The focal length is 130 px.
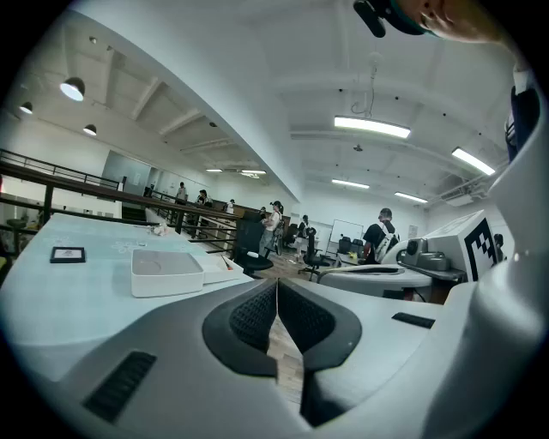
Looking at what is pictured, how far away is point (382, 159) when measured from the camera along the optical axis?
3.07 m

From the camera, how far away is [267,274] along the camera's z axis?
263.9 cm

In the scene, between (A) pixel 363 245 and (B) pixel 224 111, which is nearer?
(B) pixel 224 111

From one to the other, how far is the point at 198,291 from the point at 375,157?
4.71 meters

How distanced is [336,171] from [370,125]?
334.2 cm

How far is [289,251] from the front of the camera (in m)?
5.52

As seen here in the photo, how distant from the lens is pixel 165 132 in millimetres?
3937

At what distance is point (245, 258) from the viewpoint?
6.318 ft

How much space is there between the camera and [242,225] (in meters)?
2.13

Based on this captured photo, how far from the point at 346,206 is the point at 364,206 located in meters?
0.84

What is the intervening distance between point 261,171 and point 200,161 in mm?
3638

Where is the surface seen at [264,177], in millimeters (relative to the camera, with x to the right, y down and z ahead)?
(-513, -1911, 6066)

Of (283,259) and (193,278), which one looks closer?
(193,278)

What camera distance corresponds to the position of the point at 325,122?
260.9cm

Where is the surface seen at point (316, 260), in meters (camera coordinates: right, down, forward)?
(0.941, 0.985, 2.788)

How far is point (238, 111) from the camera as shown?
1552mm
